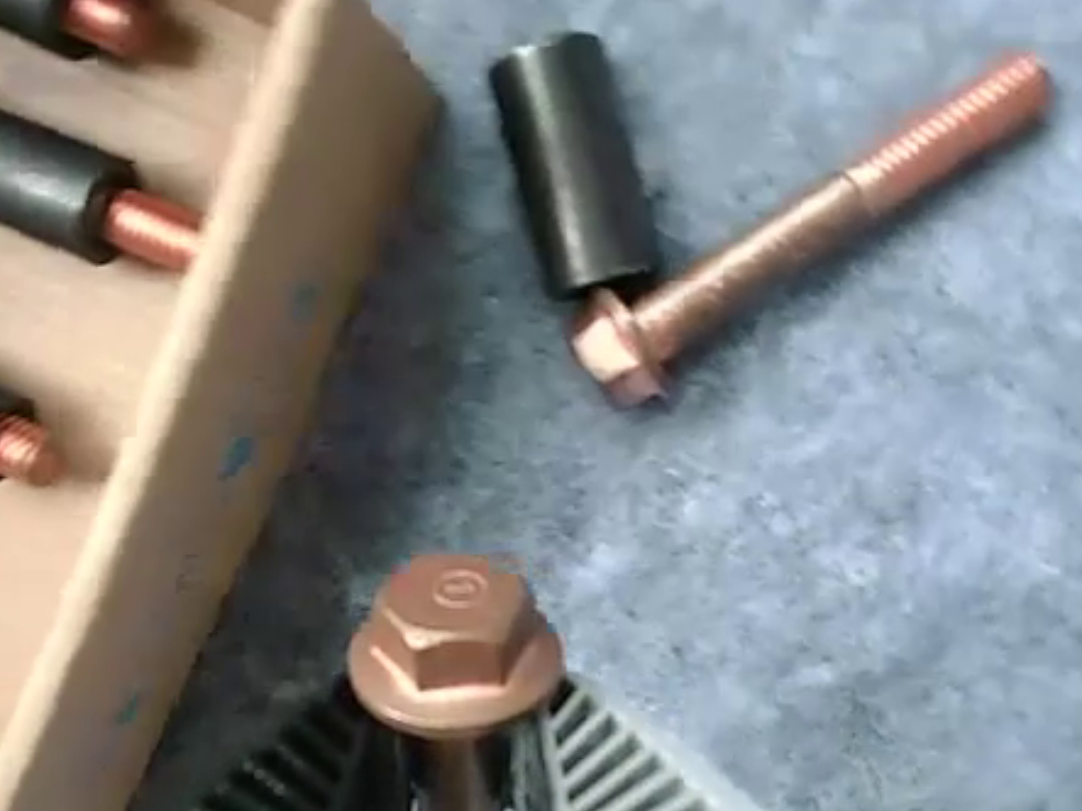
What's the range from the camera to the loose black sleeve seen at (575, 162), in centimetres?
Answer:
15.7 centimetres
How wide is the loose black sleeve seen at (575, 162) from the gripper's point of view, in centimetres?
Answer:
1.7 centimetres
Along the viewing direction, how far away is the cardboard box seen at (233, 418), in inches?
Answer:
6.0 inches
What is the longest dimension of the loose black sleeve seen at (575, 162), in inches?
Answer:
1.4 inches
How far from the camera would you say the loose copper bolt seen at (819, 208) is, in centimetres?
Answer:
15.7 centimetres
